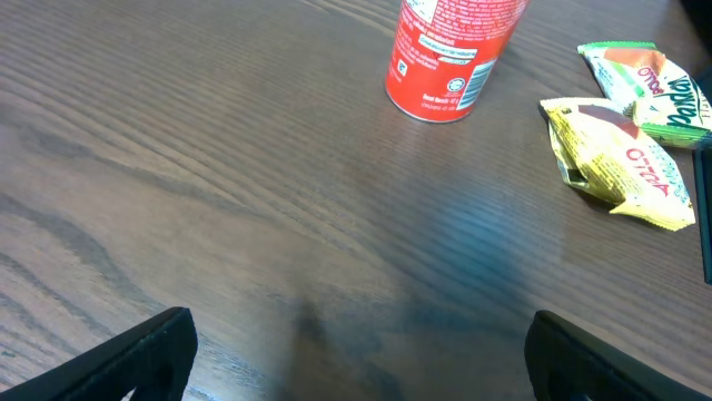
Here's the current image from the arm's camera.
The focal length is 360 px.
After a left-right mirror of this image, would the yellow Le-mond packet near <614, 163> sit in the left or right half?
left

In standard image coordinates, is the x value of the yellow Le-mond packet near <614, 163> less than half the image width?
no

